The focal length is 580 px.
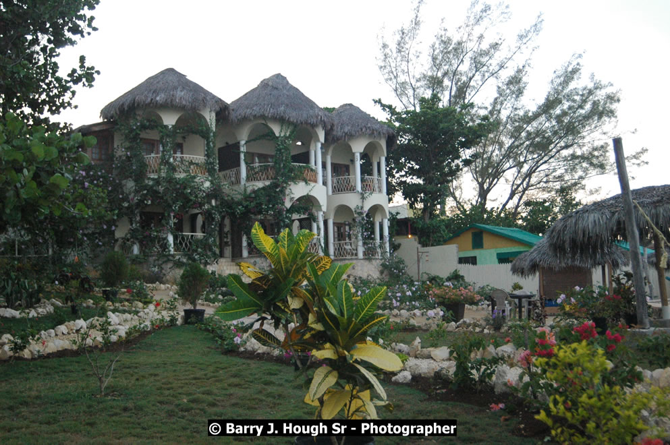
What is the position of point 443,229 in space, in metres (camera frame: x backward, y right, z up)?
(-25.69, 4.85, -0.32)

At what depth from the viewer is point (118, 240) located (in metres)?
18.1

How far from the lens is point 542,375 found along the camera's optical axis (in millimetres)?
4191

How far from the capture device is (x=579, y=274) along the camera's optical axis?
16.5 meters

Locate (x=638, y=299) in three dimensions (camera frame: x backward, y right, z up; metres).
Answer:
(-7.98, 4.21, -1.07)

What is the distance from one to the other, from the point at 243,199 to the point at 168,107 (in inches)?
152

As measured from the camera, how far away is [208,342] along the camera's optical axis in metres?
8.84

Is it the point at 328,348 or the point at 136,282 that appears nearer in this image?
the point at 328,348

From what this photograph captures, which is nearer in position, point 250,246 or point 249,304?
point 249,304

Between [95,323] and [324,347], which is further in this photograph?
[95,323]

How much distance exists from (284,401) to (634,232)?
5.52 meters

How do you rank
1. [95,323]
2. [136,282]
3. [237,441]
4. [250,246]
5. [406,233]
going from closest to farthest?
[237,441], [95,323], [136,282], [250,246], [406,233]

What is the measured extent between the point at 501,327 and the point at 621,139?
384 centimetres

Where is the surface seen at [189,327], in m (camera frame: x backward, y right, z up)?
(-10.27, -2.60, -1.87)

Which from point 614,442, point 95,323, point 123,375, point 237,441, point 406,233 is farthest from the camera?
point 406,233

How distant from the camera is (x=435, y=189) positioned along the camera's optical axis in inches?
1005

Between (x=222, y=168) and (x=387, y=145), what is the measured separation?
286 inches

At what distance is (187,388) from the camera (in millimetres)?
5797

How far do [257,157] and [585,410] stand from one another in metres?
19.0

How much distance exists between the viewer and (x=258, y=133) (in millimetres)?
21562

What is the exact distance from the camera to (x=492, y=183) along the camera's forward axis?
3114 cm

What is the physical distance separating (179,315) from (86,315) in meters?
1.68

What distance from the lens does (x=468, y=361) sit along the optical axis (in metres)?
5.53
